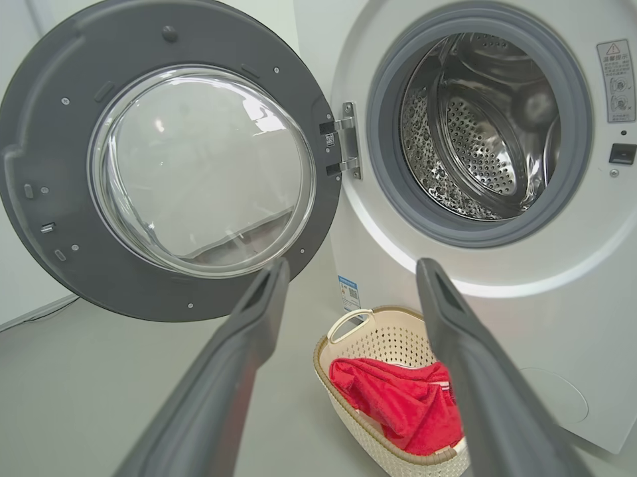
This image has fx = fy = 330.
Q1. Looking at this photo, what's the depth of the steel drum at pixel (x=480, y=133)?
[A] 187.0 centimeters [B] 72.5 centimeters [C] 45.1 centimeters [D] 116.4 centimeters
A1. B

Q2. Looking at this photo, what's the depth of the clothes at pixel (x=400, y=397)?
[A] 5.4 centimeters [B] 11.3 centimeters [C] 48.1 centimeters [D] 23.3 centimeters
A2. C

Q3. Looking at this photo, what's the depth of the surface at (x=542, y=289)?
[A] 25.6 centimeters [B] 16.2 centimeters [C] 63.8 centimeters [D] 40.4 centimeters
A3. D

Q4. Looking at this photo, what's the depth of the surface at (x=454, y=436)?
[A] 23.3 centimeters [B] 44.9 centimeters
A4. B

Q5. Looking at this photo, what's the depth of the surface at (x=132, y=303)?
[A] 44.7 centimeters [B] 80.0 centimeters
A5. A

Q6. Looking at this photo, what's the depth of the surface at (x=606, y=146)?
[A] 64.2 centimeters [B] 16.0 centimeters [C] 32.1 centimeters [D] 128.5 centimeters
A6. C

